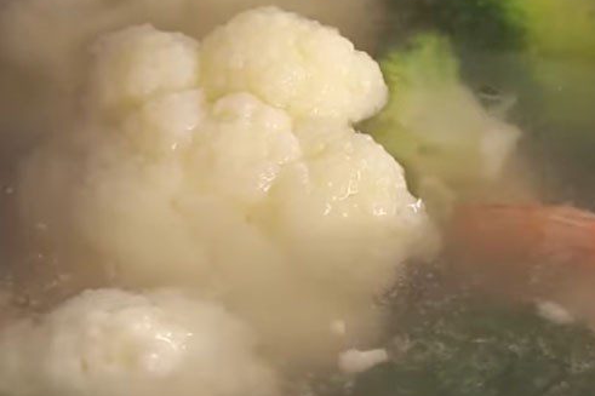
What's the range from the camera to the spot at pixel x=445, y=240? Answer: Approximately 35.9 centimetres.
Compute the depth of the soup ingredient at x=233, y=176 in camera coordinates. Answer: That's 35.6 centimetres.
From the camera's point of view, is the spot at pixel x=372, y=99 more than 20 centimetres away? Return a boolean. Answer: True
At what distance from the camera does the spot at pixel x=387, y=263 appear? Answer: Close to 35.5 centimetres.
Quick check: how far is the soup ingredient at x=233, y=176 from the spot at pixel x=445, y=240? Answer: Best guess: 3.2 centimetres.
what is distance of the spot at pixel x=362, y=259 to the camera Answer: 35.4 centimetres from the camera.
